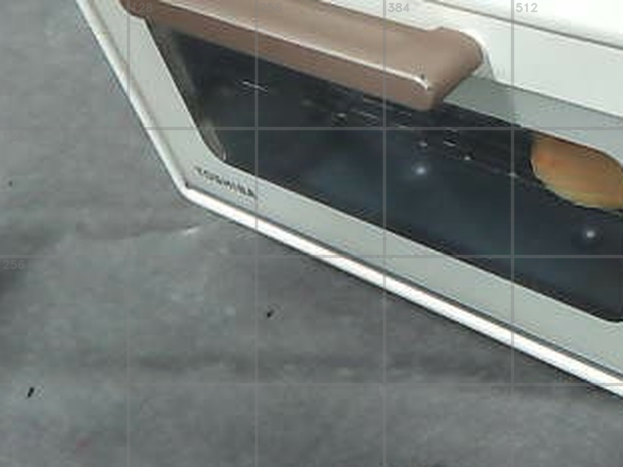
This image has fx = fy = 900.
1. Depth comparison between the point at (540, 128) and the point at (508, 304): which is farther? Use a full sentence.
Checking the point at (540, 128) against the point at (508, 304), the farther from the camera turns out to be the point at (508, 304).
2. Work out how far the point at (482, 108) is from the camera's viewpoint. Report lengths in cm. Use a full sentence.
The camera is separated from the point at (482, 108) by 29.1 cm.
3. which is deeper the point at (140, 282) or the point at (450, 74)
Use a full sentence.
Between the point at (140, 282) and the point at (450, 74), the object deeper in the scene is the point at (140, 282).
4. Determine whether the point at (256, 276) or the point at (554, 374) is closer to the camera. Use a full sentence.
Between the point at (256, 276) and the point at (554, 374), the one more in the foreground is the point at (554, 374).
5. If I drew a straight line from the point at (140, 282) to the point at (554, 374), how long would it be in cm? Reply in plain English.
Straight-line distance, the point at (140, 282) to the point at (554, 374): 23.7 cm.
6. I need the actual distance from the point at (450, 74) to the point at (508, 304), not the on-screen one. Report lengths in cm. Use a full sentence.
The actual distance between the point at (450, 74) and the point at (508, 304) is close to 15.0 cm.
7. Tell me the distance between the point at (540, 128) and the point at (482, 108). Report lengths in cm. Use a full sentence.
Measured point to point, the point at (540, 128) and the point at (482, 108) are 2.1 cm apart.
